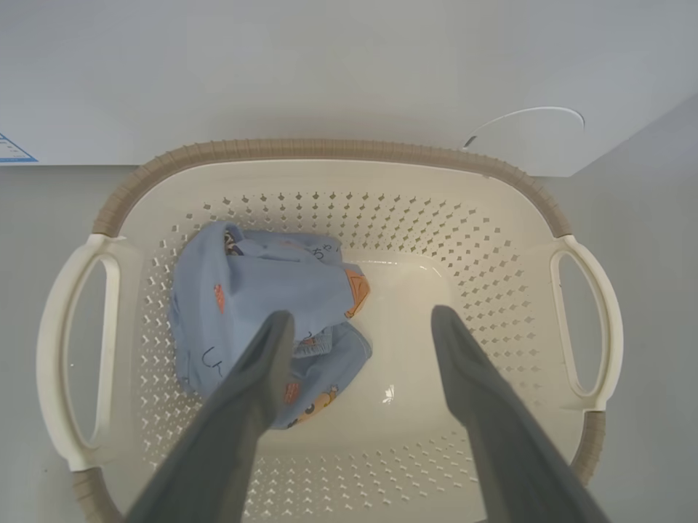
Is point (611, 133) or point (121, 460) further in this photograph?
point (611, 133)

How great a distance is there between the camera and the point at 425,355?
0.35 meters

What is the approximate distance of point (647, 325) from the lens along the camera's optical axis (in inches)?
15.77

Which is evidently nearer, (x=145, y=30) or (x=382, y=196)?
(x=145, y=30)

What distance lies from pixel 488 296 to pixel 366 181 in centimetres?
15.8

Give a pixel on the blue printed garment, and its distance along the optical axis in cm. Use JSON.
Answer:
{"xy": [257, 290], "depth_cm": 22.8}

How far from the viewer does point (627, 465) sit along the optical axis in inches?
13.84

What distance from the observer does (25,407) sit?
0.31 meters

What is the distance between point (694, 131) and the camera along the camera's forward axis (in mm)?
491

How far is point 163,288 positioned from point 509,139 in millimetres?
319

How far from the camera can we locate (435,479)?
0.26 m

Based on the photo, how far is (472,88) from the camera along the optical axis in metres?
0.26

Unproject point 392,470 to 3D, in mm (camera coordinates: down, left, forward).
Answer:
(172, -35, 281)

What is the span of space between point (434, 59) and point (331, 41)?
67 mm

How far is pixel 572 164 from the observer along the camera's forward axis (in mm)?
379

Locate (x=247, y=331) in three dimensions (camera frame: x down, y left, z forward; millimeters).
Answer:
(42, 61, 216)

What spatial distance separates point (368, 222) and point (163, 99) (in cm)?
18.0

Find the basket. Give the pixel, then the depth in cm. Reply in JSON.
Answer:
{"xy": [344, 148], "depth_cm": 24.0}

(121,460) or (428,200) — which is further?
(428,200)
